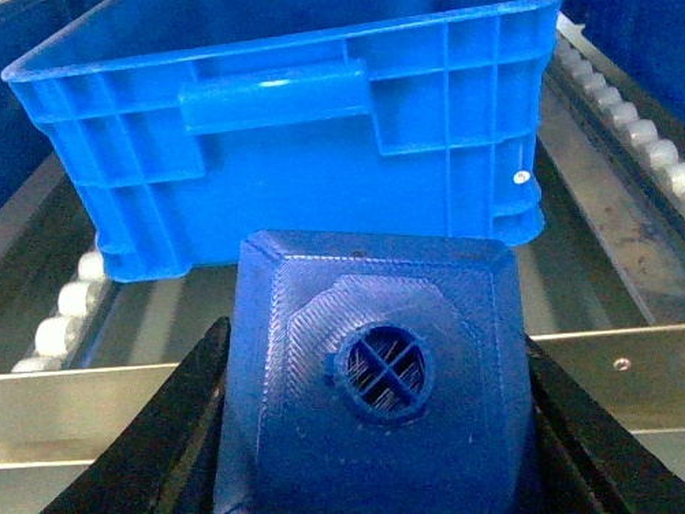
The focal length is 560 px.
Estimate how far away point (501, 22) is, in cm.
27.7
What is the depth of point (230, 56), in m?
0.29
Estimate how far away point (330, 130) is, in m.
0.31
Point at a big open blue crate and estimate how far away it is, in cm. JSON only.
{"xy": [286, 63], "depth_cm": 29.0}
